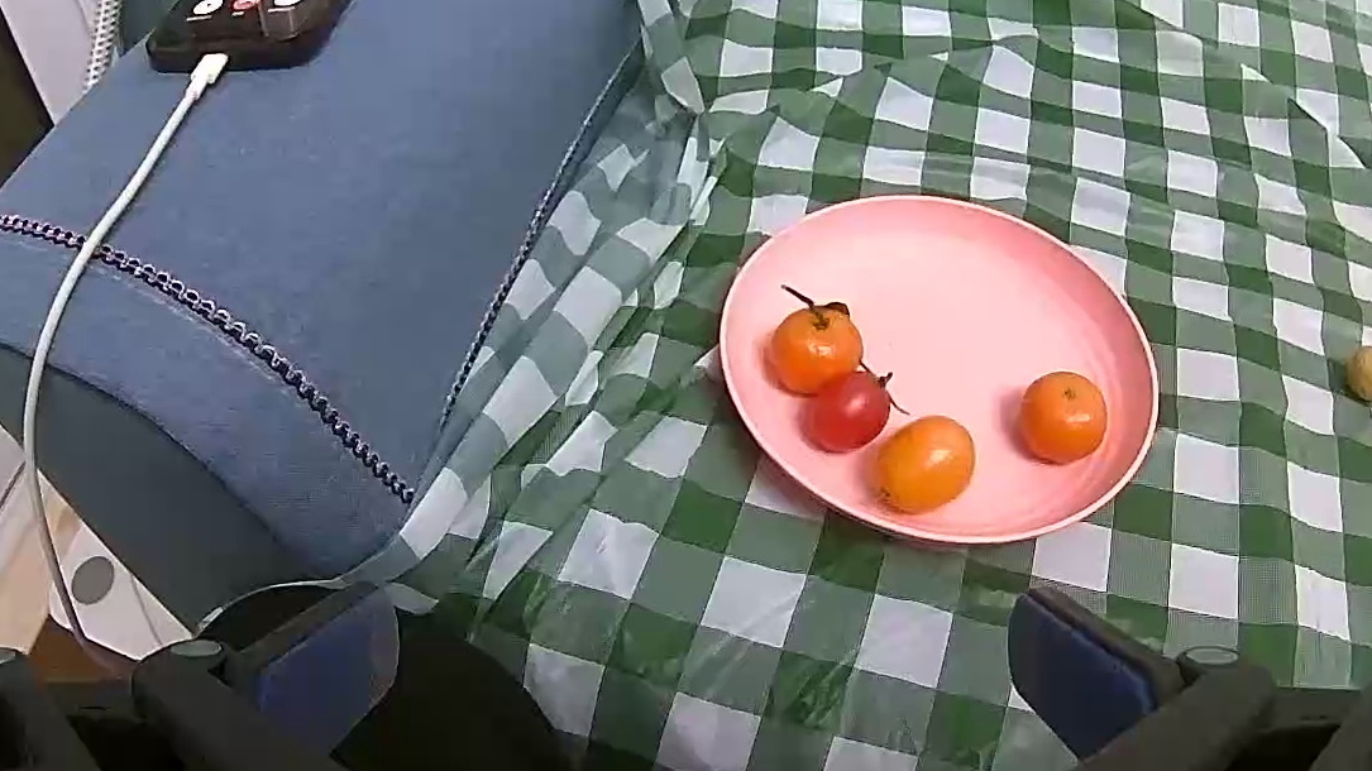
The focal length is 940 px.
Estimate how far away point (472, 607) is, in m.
0.337
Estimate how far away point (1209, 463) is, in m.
0.385
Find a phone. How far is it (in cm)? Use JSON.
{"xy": [266, 4], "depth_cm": 32.2}
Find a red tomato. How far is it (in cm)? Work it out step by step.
Location: (849, 408)
Edges: (805, 434), (888, 393)
Span in the image = √((888 − 805)² + (434 − 393)²) = 93 px
Physical span ≈ 3.8 cm
Distance from the camera = focal length × physical span / span in the image = 940 × 3.8 / 93 = 38.4 cm
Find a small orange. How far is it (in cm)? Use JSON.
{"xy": [1060, 408], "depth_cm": 37.1}
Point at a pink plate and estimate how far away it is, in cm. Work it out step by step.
Location: (912, 267)
Edges: (733, 287), (1146, 452)
Span in the image = √((1146 − 733)² + (452 − 287)²) = 445 px
Physical span ≈ 19.7 cm
Distance from the camera = focal length × physical span / span in the image = 940 × 19.7 / 445 = 41.6 cm
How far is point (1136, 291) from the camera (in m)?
0.461
